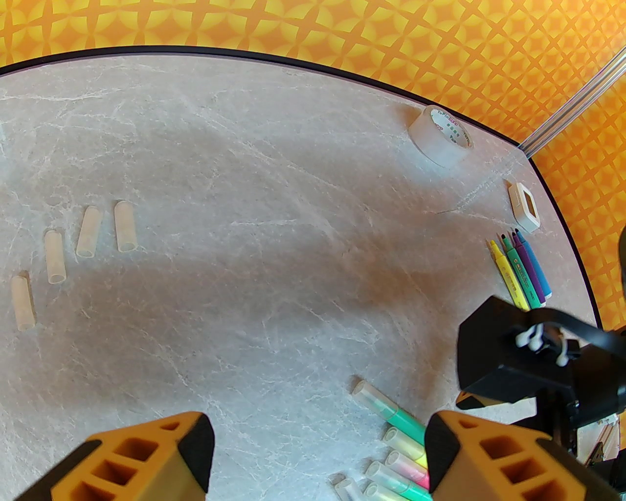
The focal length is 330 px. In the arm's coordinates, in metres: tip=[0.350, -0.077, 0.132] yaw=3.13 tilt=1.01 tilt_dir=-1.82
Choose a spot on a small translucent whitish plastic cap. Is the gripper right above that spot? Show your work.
Small translucent whitish plastic cap: pixel (364, 392)
Where the gripper would land: (227, 417)
Offset right in the picture ≈ 0.098 m
Offset up in the picture ≈ 0.020 m
Picture right, in the arm's axes = (cos(yaw), sin(yaw)) = (cos(3.13), sin(3.13)) = (-1.000, 0.012)
Picture up, in the arm's axes = (-sin(yaw), cos(yaw)) = (-0.012, -1.000)
Move = offset right × picture right + offset up × picture up = 0.098 × (-1.000, 0.012) + 0.020 × (-0.012, -1.000) = (-0.098, -0.019) m
Goal = tip + move = (0.350, -0.077) + (-0.098, -0.019) = (0.252, -0.096) m
Length of the move = √((-0.098)² + (-0.019)²) = 0.100 m
Lined up (within 0.02 m)? 0.100 ≥ 0.02, so no
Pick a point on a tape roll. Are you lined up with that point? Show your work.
Tape roll: pixel (440, 136)
Where the gripper would land: (227, 417)
Offset right in the picture ≈ 0.229 m
Offset up in the picture ≈ 0.324 m
Picture right, in the arm's axes = (cos(yaw), sin(yaw)) = (cos(3.13), sin(3.13)) = (-1.000, 0.012)
Picture up, in the arm's axes = (-sin(yaw), cos(yaw)) = (-0.012, -1.000)
Move = offset right × picture right + offset up × picture up = 0.229 × (-1.000, 0.012) + 0.324 × (-0.012, -1.000) = (-0.233, -0.321) m
Goal = tip + move = (0.350, -0.077) + (-0.233, -0.321) = (0.117, -0.398) m
Length of the move = √((-0.233)² + (-0.321)²) = 0.397 m
Lined up (within 0.02 m)? 0.397 ≥ 0.02, so no
